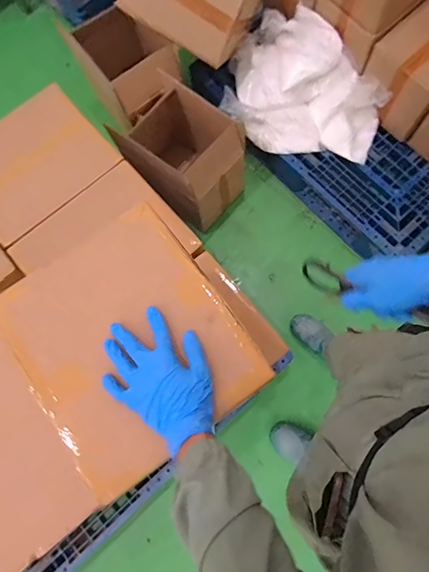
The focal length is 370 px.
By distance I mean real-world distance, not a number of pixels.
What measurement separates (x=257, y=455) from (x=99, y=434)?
0.897 meters

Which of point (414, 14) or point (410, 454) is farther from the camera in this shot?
point (414, 14)

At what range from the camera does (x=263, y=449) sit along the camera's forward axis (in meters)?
1.294

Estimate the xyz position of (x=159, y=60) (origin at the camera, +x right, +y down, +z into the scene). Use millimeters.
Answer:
(-174, -719, 1217)

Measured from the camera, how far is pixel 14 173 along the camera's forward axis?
3.569 feet

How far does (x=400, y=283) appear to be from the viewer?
1.361ft

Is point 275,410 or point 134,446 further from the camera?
point 275,410

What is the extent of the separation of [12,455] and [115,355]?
832mm

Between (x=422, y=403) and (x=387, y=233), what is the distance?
0.935m

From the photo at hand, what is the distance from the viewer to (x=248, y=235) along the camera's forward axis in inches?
58.14

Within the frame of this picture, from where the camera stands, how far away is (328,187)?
1.301m

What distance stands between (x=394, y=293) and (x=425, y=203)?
41.01 inches

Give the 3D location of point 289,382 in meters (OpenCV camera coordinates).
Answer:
(0.285, 0.365, 1.376)

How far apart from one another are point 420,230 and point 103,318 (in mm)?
1118

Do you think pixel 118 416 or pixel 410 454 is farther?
pixel 118 416

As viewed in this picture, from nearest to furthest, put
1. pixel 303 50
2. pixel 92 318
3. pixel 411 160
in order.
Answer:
pixel 92 318 → pixel 303 50 → pixel 411 160

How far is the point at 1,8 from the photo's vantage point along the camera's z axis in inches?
69.41

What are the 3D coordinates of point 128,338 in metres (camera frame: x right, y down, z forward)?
(-0.117, 0.072, 0.513)

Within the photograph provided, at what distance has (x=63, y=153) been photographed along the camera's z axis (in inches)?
42.93

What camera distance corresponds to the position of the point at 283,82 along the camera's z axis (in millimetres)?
1245

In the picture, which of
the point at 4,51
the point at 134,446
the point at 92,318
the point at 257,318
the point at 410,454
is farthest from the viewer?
the point at 4,51

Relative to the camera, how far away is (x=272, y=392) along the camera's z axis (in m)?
1.361

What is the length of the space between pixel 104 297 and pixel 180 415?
0.271 meters
